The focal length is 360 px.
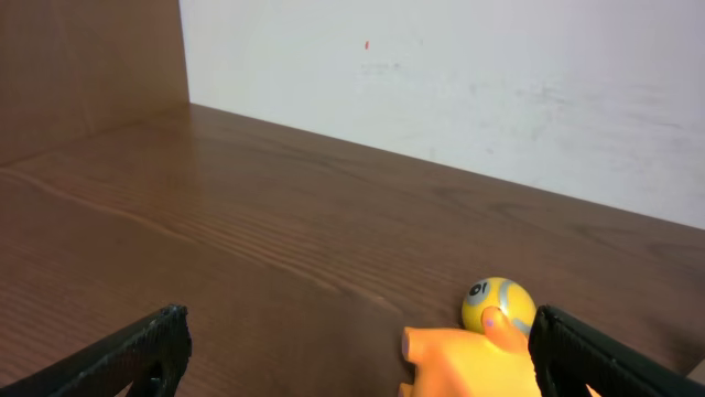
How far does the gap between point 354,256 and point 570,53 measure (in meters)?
0.402

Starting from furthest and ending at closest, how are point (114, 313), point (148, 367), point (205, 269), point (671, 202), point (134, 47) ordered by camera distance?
point (134, 47) > point (671, 202) > point (205, 269) > point (114, 313) > point (148, 367)

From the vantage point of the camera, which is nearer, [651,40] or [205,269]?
[205,269]

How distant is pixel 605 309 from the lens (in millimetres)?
360

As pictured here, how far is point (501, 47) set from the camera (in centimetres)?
50.3

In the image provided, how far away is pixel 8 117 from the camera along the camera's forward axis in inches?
17.33

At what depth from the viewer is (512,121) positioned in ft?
1.782

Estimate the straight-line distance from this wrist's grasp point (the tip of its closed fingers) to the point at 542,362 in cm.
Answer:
5.1

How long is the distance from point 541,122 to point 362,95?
0.280 m

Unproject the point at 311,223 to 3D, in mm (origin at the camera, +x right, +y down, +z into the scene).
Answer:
(-52, 29, 424)

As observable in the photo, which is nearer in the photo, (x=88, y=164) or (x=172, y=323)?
(x=172, y=323)

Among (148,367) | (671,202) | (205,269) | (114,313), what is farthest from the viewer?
(671,202)

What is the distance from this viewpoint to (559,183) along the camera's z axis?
56.2cm

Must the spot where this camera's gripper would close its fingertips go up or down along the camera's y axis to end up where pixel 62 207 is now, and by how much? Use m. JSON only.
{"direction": "up", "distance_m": 0.024}

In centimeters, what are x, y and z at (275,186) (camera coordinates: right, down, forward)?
(-10.7, -1.7, 48.4)

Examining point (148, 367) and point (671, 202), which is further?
point (671, 202)

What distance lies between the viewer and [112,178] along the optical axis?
0.452 m

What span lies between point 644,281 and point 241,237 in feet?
1.506

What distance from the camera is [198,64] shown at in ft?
2.202

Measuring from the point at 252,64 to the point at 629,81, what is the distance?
1.903 feet

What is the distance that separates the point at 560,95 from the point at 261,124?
0.493 metres

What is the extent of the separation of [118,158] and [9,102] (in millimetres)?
128

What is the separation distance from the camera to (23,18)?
0.432 m

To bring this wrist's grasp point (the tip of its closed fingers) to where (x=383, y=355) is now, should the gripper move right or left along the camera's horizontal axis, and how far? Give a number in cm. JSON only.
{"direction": "right", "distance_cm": 2.4}

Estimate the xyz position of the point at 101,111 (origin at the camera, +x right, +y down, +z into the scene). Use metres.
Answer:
(-0.394, -0.135, 0.550)

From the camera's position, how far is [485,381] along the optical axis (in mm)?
207

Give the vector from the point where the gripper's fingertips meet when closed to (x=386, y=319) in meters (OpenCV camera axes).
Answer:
(0.028, 0.072, 0.220)
